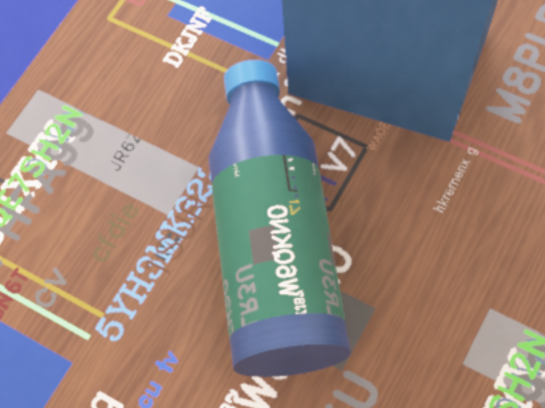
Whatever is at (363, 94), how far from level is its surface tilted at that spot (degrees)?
roughly 90 degrees
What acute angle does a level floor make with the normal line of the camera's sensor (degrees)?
roughly 65 degrees
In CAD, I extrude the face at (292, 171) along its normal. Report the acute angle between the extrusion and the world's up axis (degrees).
roughly 29 degrees
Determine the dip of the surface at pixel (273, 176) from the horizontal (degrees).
roughly 9 degrees
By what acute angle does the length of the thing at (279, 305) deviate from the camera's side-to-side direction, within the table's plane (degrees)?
roughly 82 degrees
